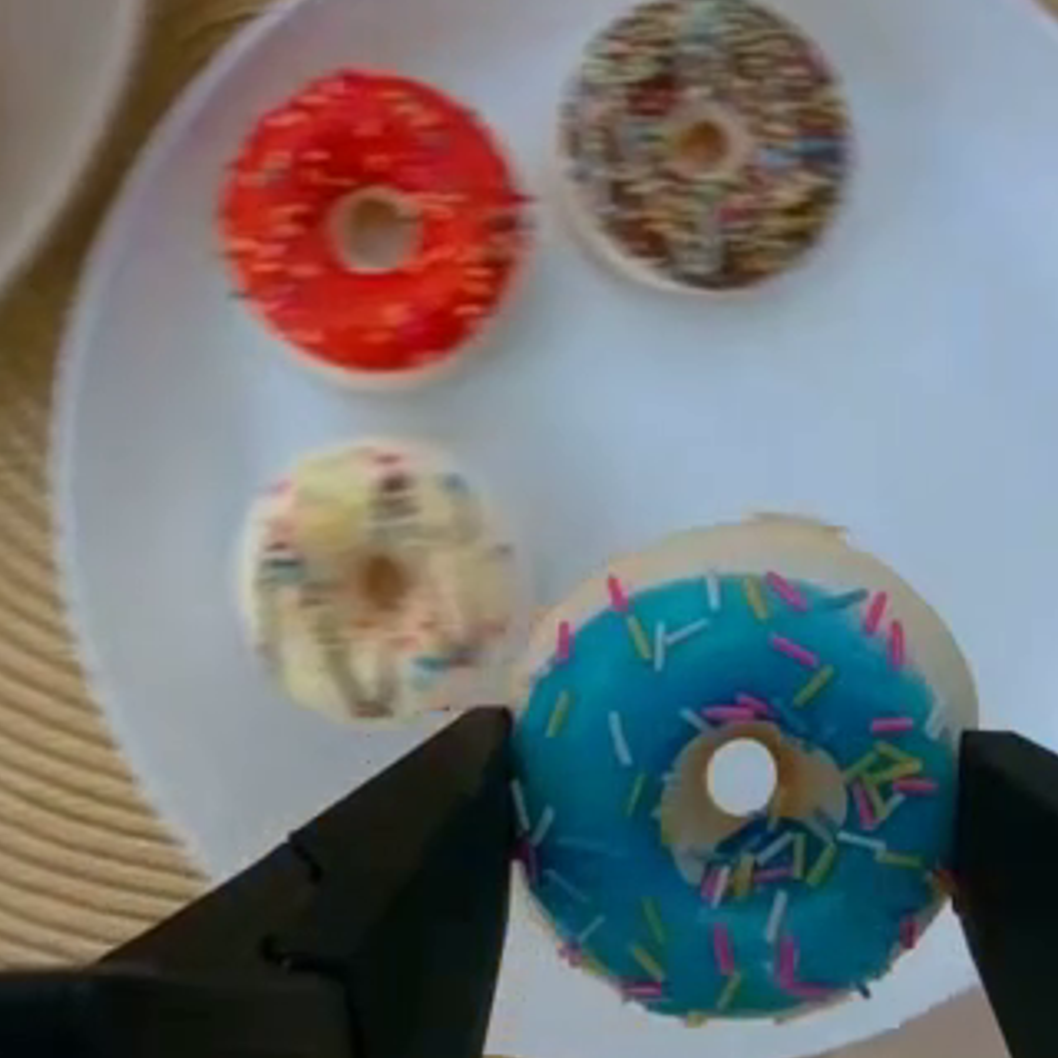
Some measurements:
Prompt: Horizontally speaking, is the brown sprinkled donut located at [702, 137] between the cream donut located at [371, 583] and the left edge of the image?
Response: No.

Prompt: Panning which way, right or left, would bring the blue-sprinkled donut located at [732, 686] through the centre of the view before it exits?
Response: Right.

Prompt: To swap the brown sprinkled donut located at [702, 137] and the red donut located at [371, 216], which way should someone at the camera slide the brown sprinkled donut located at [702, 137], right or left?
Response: Left.

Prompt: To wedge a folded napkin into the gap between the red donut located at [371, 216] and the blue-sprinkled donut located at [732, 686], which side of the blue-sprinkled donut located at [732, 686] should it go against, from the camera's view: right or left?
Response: Left.

